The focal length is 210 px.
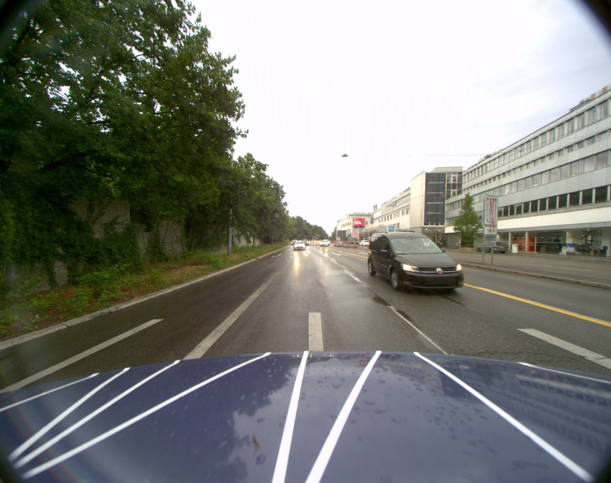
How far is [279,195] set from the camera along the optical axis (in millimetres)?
40877

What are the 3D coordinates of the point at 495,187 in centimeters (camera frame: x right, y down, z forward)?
(3193, -951, 3624)

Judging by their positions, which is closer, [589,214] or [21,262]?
[21,262]

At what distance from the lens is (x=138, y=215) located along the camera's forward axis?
10.5 meters

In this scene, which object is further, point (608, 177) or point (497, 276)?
point (608, 177)

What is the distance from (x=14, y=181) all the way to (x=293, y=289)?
8.79 meters

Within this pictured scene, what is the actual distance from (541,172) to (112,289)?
143 feet

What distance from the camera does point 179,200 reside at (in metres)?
8.64

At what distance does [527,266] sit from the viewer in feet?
43.1

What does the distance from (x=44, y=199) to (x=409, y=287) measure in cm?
1136

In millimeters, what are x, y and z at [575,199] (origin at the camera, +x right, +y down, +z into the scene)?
(33523, -5500, 26703)

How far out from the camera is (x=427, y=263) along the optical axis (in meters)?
5.89

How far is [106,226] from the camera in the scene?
27.5ft

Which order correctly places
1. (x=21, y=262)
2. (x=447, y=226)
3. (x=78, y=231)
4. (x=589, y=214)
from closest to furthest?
(x=21, y=262) → (x=78, y=231) → (x=589, y=214) → (x=447, y=226)

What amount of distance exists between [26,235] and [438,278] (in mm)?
11652

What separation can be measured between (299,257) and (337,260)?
473 centimetres

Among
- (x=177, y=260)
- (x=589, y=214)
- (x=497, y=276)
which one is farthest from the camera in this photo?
(x=589, y=214)

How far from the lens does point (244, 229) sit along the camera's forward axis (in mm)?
24791

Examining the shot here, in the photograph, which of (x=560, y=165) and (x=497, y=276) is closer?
(x=497, y=276)

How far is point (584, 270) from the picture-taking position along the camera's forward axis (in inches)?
459

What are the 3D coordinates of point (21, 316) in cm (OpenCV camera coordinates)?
(-632, 160, 475)

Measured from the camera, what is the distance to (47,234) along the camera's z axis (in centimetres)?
696

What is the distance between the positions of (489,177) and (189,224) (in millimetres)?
54543
